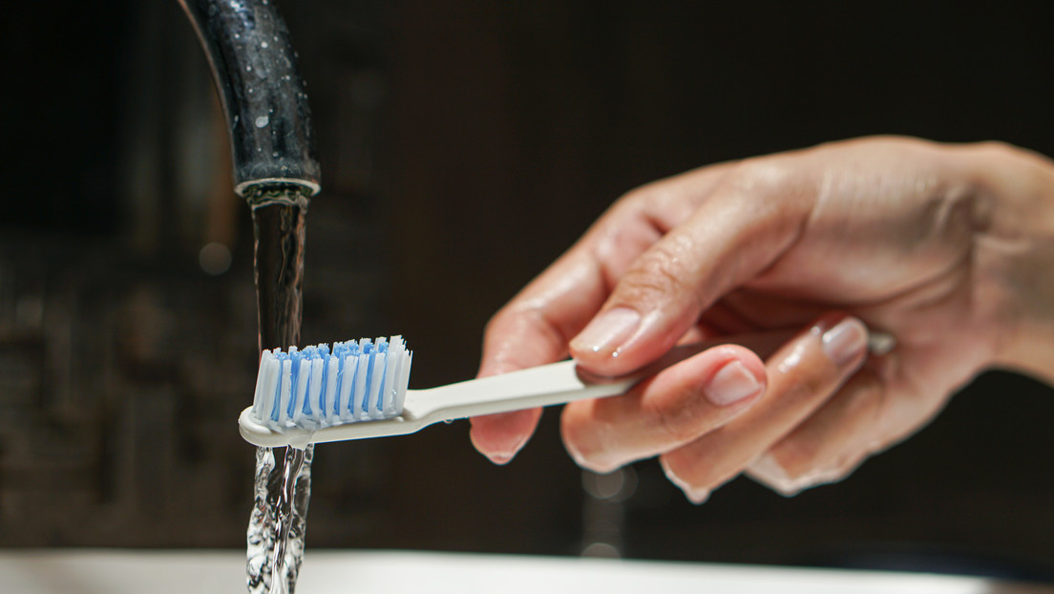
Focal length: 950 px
So how far away from us is the toothbrush at column 396, row 410 in this picture?
[A] 9.2 centimetres
[B] 20.1 centimetres
[C] 6.2 centimetres
[D] 13.6 centimetres
[B]
how far away is the toothbrush head at column 330, row 385 from the point at column 541, row 345
[A] 9.9 centimetres
[B] 15.1 centimetres
[A]
I need to know: is the toothbrush head nearer the camera than the point at column 885, row 198 is?
[A] Yes
[B] No
[A]
From where this photo was taken, how far away is the point at column 888, row 239?
[A] 27.2 centimetres
[B] 108.7 centimetres
[C] 54.4 centimetres
[D] 217.2 centimetres
[A]
